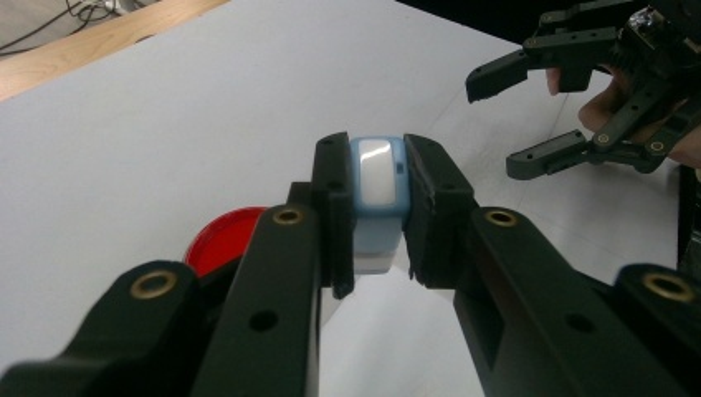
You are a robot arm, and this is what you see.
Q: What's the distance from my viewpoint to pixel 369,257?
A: Depth: 0.12 meters.
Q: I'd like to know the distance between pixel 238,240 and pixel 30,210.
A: The distance is about 0.14 meters.
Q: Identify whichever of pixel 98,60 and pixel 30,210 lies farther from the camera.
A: I think pixel 98,60.
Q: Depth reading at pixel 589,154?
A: Its depth is about 0.19 meters.
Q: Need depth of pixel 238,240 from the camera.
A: It's about 0.22 meters away.
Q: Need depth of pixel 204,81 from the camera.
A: It's roughly 0.33 meters from the lens.
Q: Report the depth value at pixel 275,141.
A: The camera is 0.29 meters from pixel 275,141.
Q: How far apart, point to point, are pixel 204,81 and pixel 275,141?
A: Looks like 0.10 meters.
